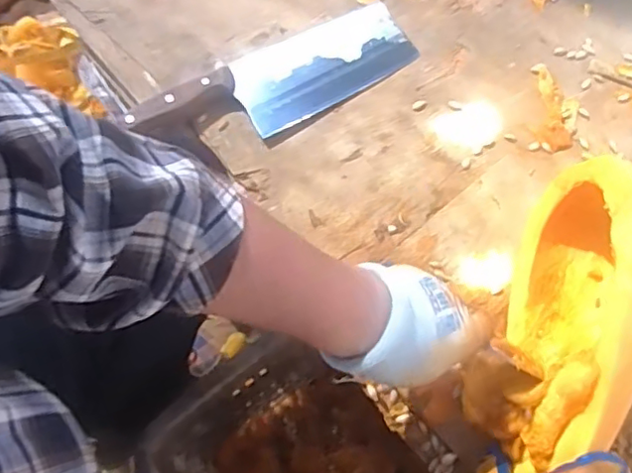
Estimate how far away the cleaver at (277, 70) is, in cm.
61.6
